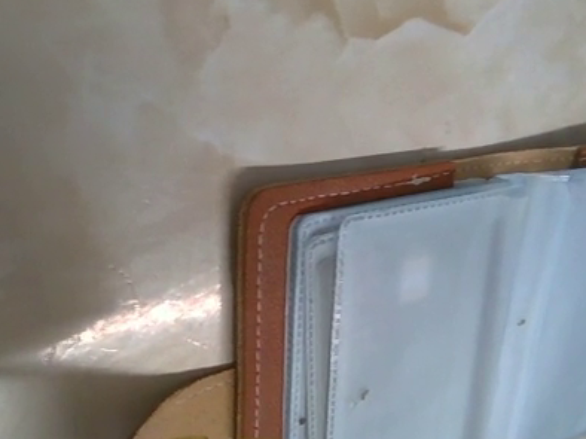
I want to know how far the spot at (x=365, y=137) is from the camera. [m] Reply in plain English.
It's roughly 0.132 m from the lens.
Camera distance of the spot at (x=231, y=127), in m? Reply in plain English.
0.112 m, roughly.
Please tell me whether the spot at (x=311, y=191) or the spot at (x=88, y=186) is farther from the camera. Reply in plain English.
Farther: the spot at (x=311, y=191)
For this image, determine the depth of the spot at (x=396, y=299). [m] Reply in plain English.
Depth: 0.138 m.
